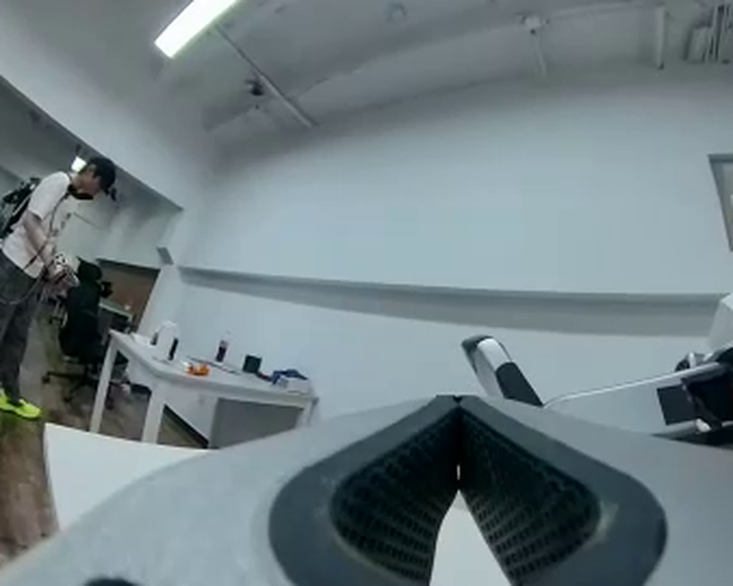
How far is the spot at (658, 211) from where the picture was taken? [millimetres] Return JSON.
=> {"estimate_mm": 1167}
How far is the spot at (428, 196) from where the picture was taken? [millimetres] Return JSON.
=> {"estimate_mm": 2061}
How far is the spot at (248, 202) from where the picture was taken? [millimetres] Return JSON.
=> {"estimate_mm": 3453}
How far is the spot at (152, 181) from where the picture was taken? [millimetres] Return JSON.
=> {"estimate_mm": 3727}
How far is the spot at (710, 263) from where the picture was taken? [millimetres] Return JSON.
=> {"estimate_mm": 964}
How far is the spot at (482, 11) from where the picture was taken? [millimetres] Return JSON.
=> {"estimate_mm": 1721}
